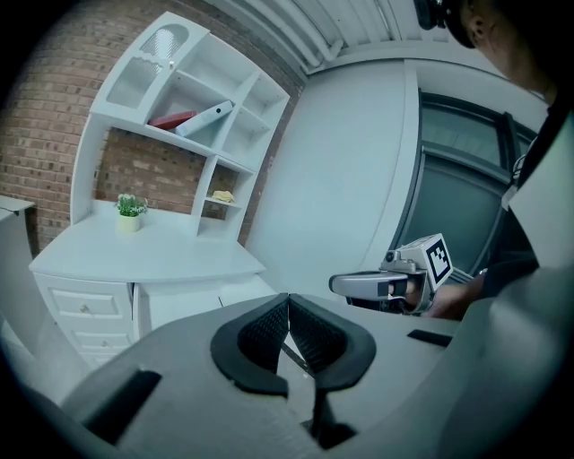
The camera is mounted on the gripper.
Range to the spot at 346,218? 796mm
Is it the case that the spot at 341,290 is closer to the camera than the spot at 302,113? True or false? True
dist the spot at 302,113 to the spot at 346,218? 1160mm
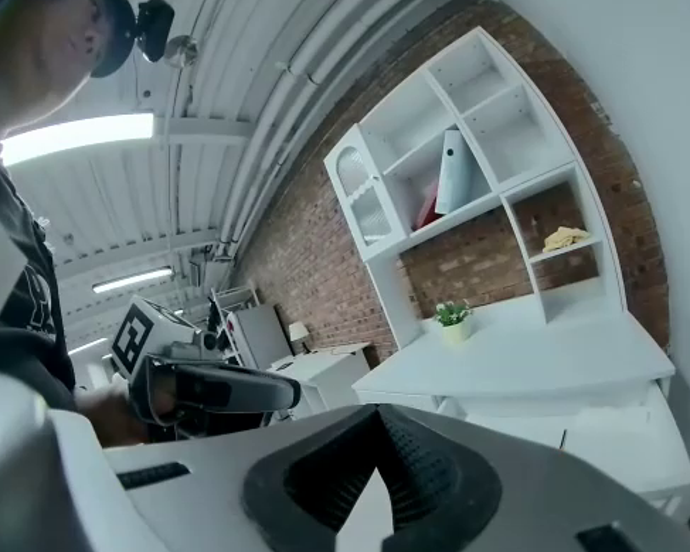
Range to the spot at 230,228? 2697mm
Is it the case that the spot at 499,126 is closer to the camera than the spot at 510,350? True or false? False
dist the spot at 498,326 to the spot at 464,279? 339mm
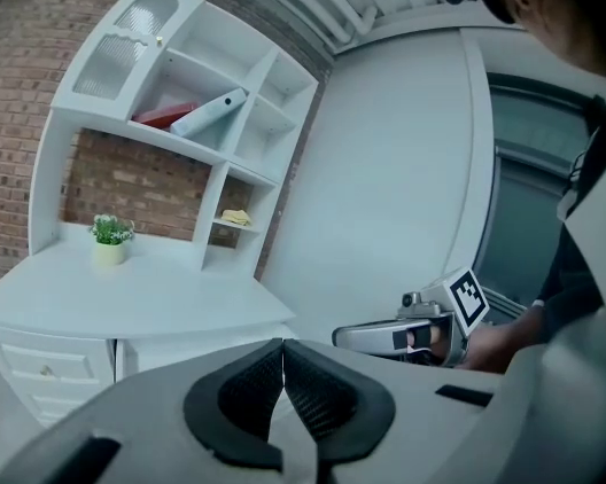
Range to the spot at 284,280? 1199mm
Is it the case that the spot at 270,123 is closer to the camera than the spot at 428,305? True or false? False
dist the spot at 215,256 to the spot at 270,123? 812mm
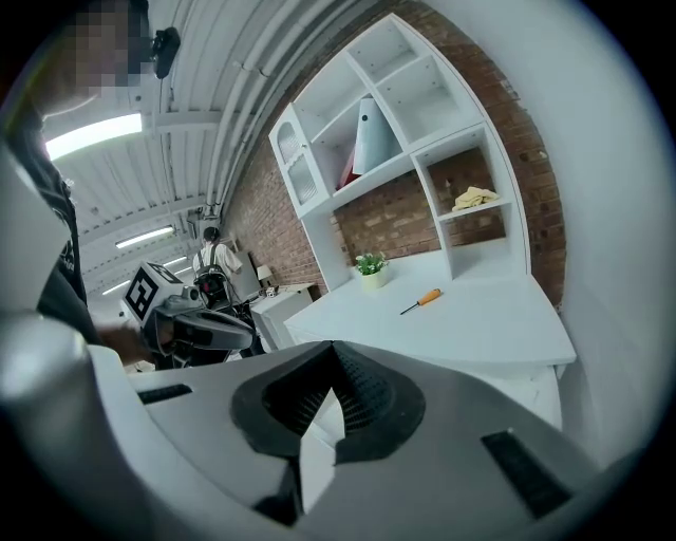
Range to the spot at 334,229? 1243mm
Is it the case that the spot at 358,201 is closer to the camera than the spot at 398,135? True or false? False
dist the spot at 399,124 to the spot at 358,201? 576mm
